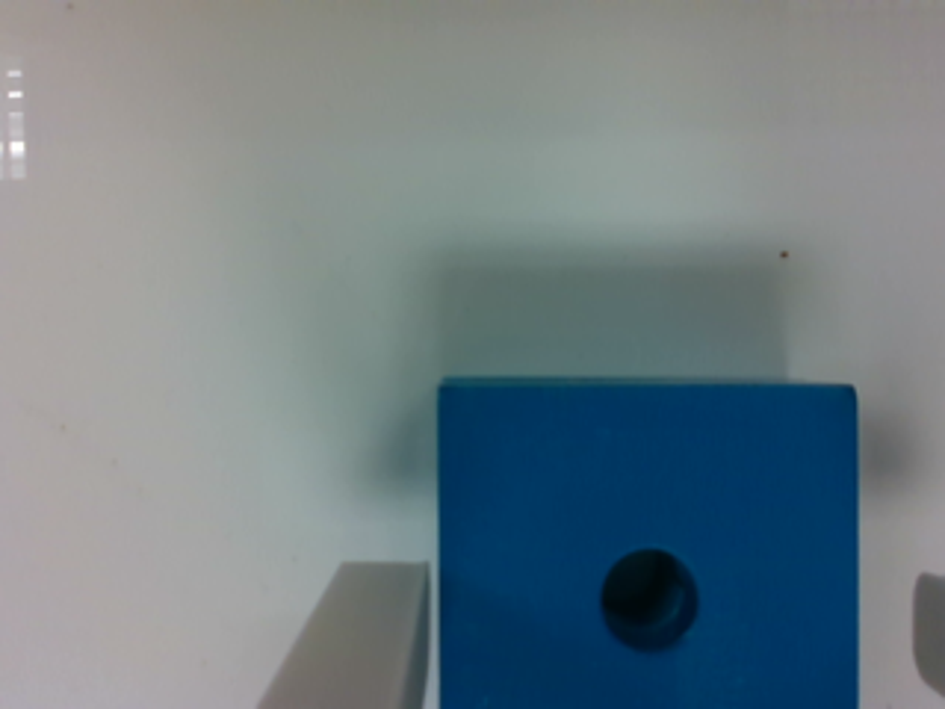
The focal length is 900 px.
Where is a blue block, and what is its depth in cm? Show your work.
Position in the image: (701, 500)
Opposite edges: (441, 545), (854, 545)
Size in the image = 854 − 441 = 413 px
True size ≈ 6.4 cm
Depth = focal length × true size / size in the image = 900 × 6.4 / 413 = 13.9 cm
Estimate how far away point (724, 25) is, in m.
0.171
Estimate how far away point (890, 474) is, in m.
0.172
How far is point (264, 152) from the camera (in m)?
0.169
